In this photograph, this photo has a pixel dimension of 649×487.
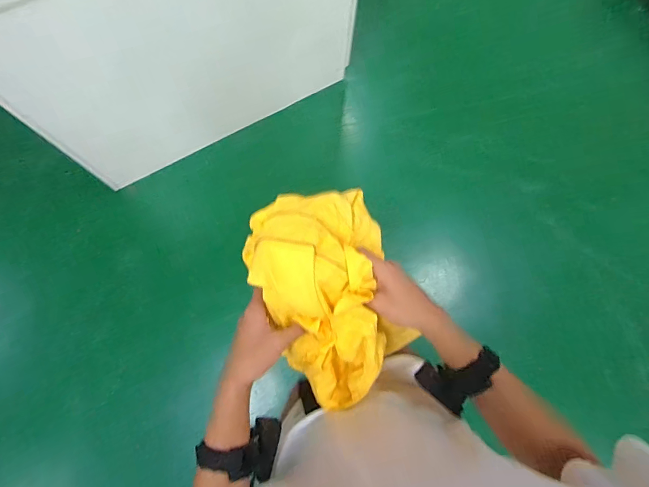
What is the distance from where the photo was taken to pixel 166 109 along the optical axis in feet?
5.77

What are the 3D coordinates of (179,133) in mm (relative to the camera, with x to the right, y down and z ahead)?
(-710, -538, 1864)

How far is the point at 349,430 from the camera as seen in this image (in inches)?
17.72

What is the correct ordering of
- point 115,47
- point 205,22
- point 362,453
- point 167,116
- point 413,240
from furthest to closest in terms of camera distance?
point 413,240 → point 167,116 → point 205,22 → point 115,47 → point 362,453

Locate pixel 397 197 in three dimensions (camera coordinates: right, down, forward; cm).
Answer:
(44.6, -28.3, 233.0)

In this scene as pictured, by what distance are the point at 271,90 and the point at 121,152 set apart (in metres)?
0.78

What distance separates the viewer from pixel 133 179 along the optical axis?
176.2cm

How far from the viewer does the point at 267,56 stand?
1817 mm

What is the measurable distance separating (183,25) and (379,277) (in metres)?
1.57

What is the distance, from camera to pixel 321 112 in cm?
209.4

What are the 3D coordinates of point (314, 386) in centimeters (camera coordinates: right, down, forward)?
(-1.5, 20.6, 54.7)

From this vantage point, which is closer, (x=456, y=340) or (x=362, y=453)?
(x=362, y=453)

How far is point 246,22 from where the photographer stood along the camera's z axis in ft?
5.45

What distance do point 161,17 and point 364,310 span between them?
1.57m

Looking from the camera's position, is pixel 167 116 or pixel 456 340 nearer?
pixel 456 340

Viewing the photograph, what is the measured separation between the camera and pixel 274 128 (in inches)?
82.82

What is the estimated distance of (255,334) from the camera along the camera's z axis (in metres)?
0.50

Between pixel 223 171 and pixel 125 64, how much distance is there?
0.68m

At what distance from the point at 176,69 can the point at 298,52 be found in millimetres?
569

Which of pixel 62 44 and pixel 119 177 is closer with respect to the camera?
pixel 62 44

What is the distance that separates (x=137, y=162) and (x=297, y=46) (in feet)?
3.03

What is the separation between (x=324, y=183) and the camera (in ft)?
7.38

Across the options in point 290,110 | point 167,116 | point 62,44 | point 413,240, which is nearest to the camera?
point 62,44
